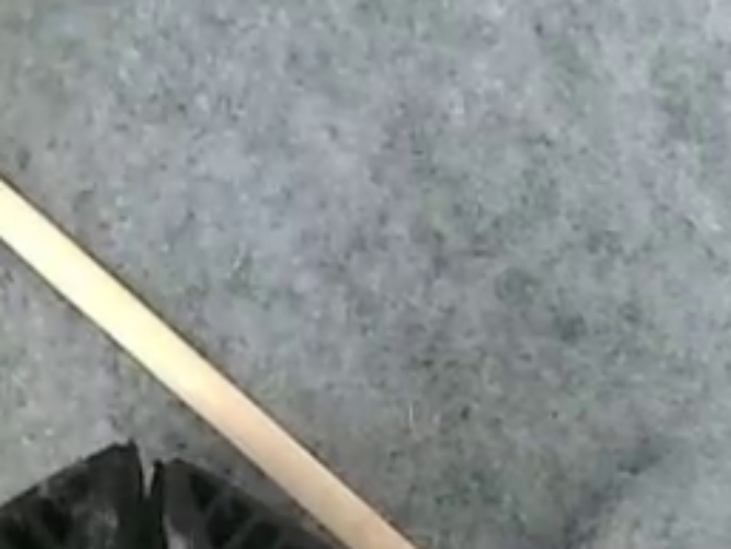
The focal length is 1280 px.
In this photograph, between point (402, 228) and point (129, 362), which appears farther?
point (402, 228)

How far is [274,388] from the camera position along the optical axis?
166 millimetres

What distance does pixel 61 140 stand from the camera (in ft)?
0.524

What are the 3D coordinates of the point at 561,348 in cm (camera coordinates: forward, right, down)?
(18.6, 2.8, 1.1)

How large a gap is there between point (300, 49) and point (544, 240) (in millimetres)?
45

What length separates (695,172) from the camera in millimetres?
202

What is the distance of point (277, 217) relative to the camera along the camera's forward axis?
17.1 centimetres

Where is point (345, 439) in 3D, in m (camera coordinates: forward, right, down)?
(0.169, -0.003, 0.022)

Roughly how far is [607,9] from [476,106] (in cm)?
2.9

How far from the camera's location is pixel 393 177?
18.0 cm

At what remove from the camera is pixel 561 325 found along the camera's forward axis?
0.611 ft

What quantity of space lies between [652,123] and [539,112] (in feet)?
0.065

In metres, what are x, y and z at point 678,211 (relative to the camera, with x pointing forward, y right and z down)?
(0.199, 0.047, -0.009)

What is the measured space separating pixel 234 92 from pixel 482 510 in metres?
0.066

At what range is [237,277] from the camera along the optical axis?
166mm

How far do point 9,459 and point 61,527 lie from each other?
35mm

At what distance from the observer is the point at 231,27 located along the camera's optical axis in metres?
0.173

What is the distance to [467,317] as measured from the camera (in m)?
0.180

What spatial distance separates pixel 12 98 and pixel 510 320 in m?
0.075
